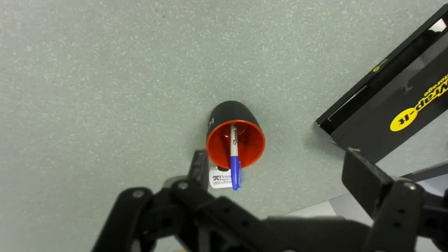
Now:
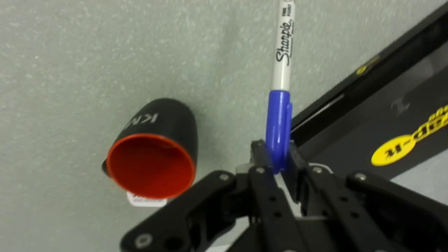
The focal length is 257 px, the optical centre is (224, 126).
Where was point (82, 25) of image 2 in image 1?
[193, 56]
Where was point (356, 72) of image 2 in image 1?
[373, 70]
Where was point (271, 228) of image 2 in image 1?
on the gripper
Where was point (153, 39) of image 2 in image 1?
[239, 61]
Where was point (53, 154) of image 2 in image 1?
[154, 152]
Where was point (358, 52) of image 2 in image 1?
[373, 57]
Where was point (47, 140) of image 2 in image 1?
[151, 141]
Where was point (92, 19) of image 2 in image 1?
[201, 52]
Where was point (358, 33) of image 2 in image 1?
[372, 45]
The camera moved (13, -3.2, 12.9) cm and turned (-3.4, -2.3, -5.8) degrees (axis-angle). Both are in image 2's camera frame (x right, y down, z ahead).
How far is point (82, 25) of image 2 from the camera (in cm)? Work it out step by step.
In image 1: (193, 56)
Lens distortion: small
With the camera's turn undone = (193, 56) rotated by (3.4, 2.3, 5.8) degrees = (211, 37)
Disparity in x = 211 - 82 = 129 px
Pixels from centre = 211 - 224 = -13 px
Depth = (focal length × move right - pixels from centre × move ahead) / disparity = (257 × 13 - (-13) × 12.9) / 129 = (3341 - (-167.7)) / 129 = 3508.7 / 129 = 27.2 cm
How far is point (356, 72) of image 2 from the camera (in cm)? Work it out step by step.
In image 1: (373, 70)
Lens distortion: small
With the camera's turn undone = (373, 70) rotated by (3.4, 2.3, 5.8) degrees = (395, 69)
Disparity in x = 395 - 356 = 39 px
Pixels from centre = 395 - 224 = 171 px
Depth = (focal length × move right - pixels from centre × move ahead) / disparity = (257 × 13 - 171 × 12.9) / 39 = (3341 - 2205.9) / 39 = 1135.1 / 39 = 29.1 cm
